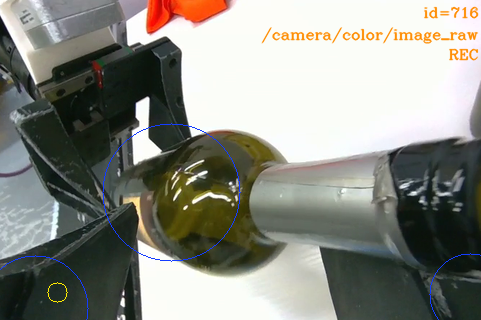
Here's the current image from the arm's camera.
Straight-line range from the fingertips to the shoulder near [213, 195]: 2.4 cm.
